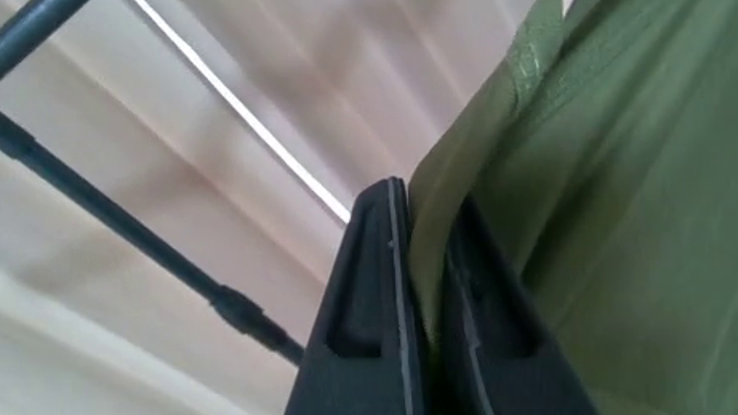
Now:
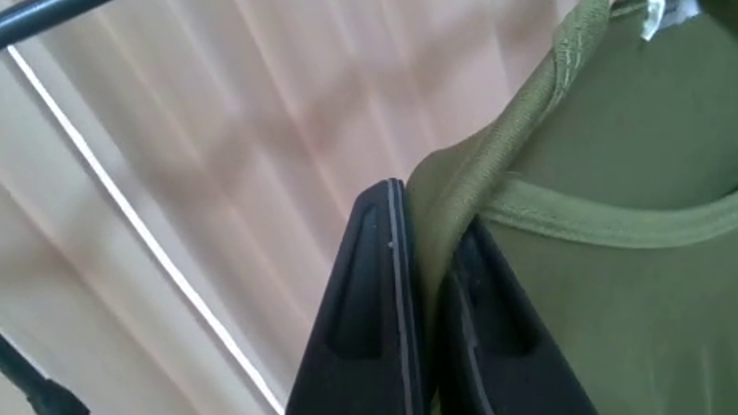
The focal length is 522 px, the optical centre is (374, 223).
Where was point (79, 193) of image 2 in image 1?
[201, 107]
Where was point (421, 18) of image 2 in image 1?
out of view
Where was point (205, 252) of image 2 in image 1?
[327, 148]
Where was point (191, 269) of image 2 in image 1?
[316, 167]
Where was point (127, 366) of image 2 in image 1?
[273, 263]
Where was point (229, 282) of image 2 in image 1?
[353, 174]
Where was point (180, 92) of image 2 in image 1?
out of view
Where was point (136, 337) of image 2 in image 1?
[277, 236]
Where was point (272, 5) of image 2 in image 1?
out of view
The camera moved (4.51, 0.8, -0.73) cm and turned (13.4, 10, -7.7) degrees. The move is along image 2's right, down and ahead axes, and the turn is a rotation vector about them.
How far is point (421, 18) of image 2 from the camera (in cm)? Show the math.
Same point in image 1: out of view, so can't triangulate
Estimated depth ≈ 69.0 cm
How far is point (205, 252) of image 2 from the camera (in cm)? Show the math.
Same point in image 1: (327, 148)
Lens distortion: small
With the camera's turn undone = (327, 148) rotated by (-13.4, -10, 7.7) degrees = (236, 258)
Parallax in x = 236 - 205 = 31 px
Pixels from centre = 236 - 374 = -138 px
Depth = (focal length * move right - pixels from centre * move ahead) / parallax = (522 * 4.51 - (-138) * (-0.73)) / 31 = (2354.22 - 100.74) / 31 = 2253.48 / 31 = 72.7 cm
